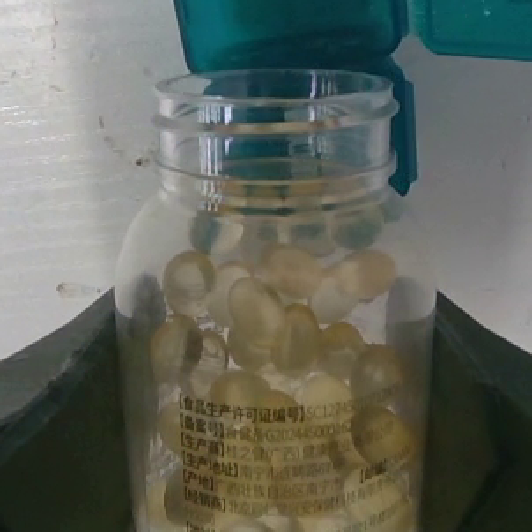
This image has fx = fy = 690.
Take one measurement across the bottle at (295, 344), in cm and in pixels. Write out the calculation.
Physical size ≈ 4.7 cm
Endpoints: (120, 344), (428, 344)
Apparent size = 428 − 120 = 308 px
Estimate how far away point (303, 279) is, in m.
0.092
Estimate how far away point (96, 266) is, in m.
0.170
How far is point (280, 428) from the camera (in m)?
0.092
